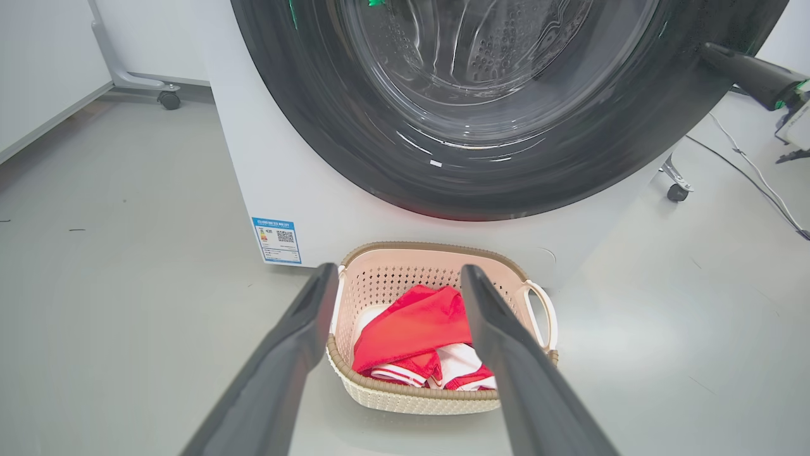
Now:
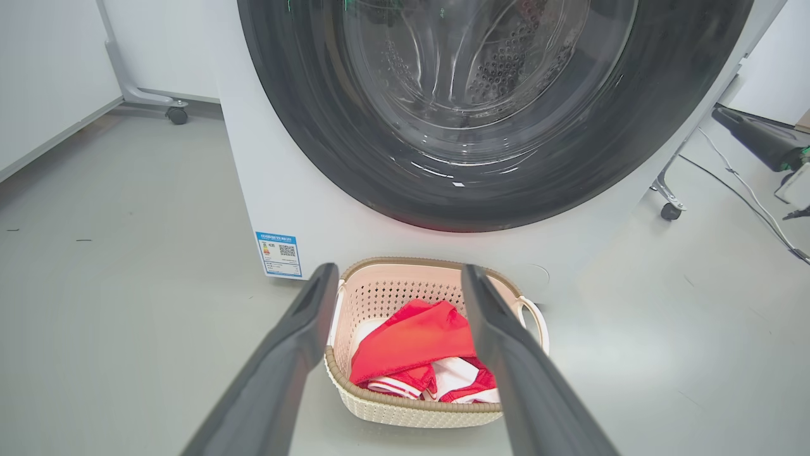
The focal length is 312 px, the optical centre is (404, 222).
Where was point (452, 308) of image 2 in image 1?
[456, 293]
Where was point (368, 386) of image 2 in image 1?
[372, 374]
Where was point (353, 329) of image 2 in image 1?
[355, 315]
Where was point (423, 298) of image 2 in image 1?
[426, 284]
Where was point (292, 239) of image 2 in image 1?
[290, 225]
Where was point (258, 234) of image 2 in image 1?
[254, 220]
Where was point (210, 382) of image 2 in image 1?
[212, 372]
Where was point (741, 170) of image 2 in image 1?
[748, 149]
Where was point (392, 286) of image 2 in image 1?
[394, 272]
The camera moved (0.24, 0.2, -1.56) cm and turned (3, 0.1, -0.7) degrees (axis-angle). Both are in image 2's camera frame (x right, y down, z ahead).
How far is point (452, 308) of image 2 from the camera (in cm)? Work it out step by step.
Same point in image 1: (456, 293)
Lens distortion: small
With the camera's turn undone = (456, 293) rotated by (-3, -0.1, 0.7) degrees = (455, 311)
Parallax in x = 455 - 452 = 3 px, too small to triangulate
Estimated depth ≈ 49.2 cm
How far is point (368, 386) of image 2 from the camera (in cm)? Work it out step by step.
Same point in image 1: (372, 374)
Lens distortion: small
With the camera's turn undone = (372, 374) rotated by (-3, -0.1, 0.7) degrees = (369, 394)
Parallax in y = 394 - 386 = 8 px, too small to triangulate
Estimated depth ≈ 40.1 cm
